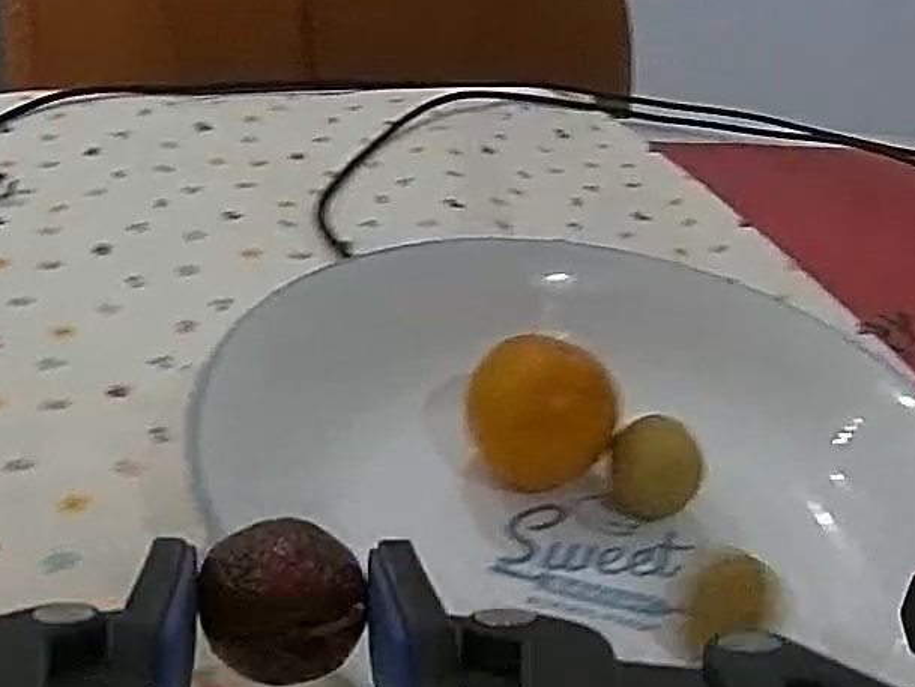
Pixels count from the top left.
If you stretched a string from the orange at (538, 393) straight to the plate at (846, 475), how long would it be? Give it in centimeters. -> 9.7 centimeters
how wide the orange at (538, 393) is? Give it in centimeters. -> 4.0 centimeters
